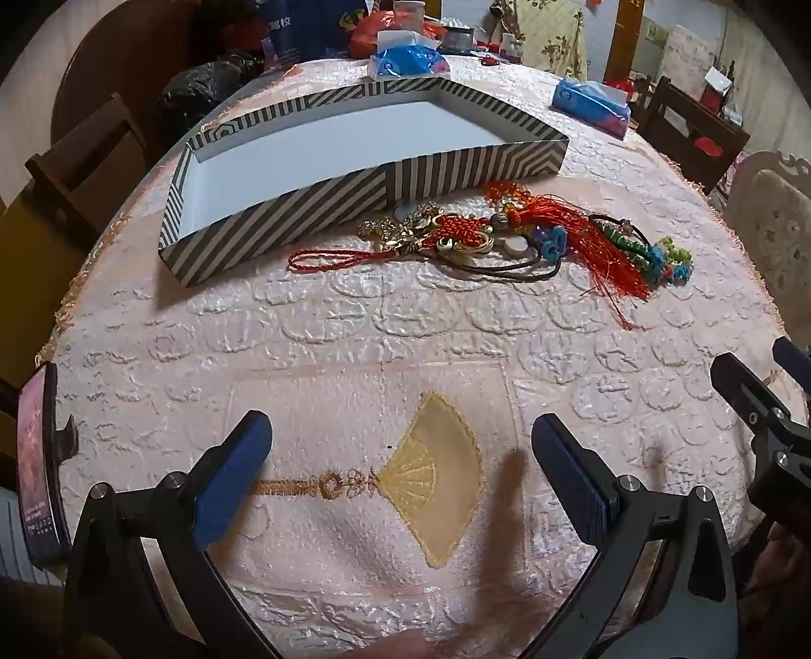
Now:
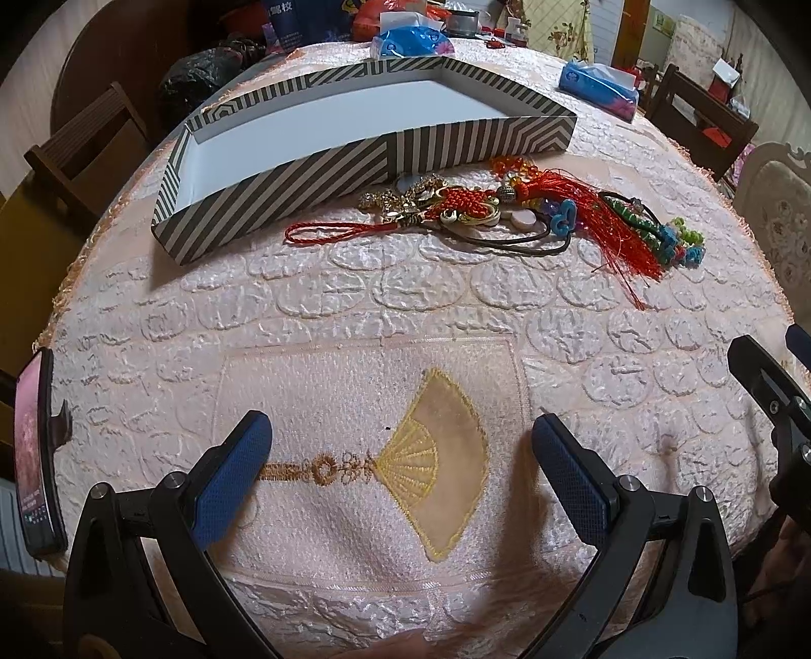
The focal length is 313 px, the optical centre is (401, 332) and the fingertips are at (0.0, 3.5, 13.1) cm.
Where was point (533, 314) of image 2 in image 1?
[524, 338]
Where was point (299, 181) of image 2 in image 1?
[302, 209]
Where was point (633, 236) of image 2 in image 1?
[621, 259]
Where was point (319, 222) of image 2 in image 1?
[320, 249]
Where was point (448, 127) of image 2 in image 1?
[444, 155]
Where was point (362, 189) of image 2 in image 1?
[362, 216]
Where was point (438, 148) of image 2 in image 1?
[434, 175]
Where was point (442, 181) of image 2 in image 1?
[438, 208]
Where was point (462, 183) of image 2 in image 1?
[457, 210]
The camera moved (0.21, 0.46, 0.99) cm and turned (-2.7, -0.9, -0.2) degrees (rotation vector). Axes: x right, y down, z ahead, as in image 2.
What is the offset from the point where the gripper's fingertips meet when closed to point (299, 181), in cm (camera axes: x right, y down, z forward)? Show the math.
Same point in image 1: (302, 209)
Lens distortion: too large to triangulate
Depth by eye ≈ 15.5 cm
Right of the camera ≈ -5.7 cm
Down from the camera ≈ -8.5 cm
Offset = (right, down, depth) − fingertips = (-5.7, -8.5, 15.5) − (0.0, 3.5, 13.1) = (-5.7, -12.0, 2.4) cm
Between the fingers? no
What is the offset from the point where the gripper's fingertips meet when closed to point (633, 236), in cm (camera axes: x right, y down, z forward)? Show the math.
Same point in image 1: (621, 259)
Lens distortion: too large to triangulate
Depth by eye ≈ 15.7 cm
Right of the camera ≈ 15.3 cm
Down from the camera ≈ -6.3 cm
Offset = (right, down, depth) − fingertips = (15.3, -6.3, 15.7) − (0.0, 3.5, 13.1) = (15.3, -9.8, 2.6) cm
Between the fingers? no
